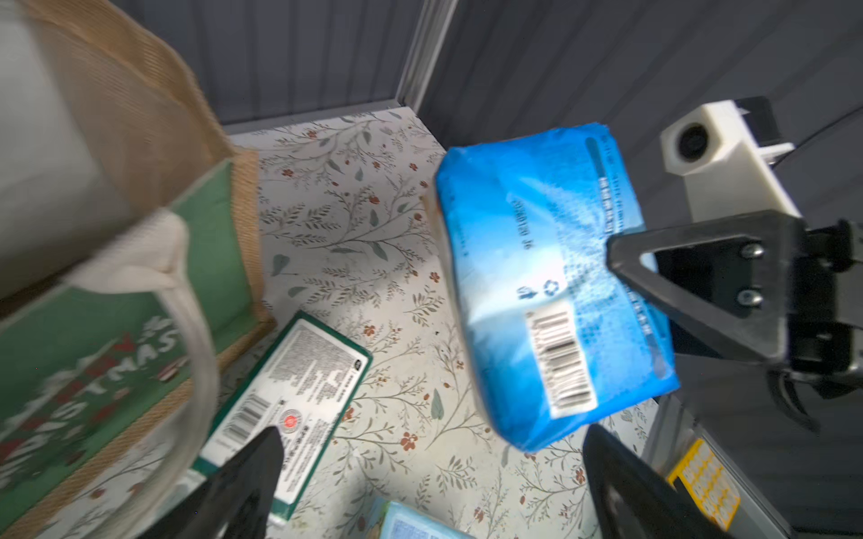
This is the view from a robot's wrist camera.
[request] Of the gripper's left or right sides in the wrist camera view, which one lacks the bright blue tissue pack at (567, 341)?
[reply] left
[request] Holding the gripper still, which way must the bright blue tissue pack at (567, 341) be shifted, right or left as the camera sees it, to end up at the gripper?
[reply] left
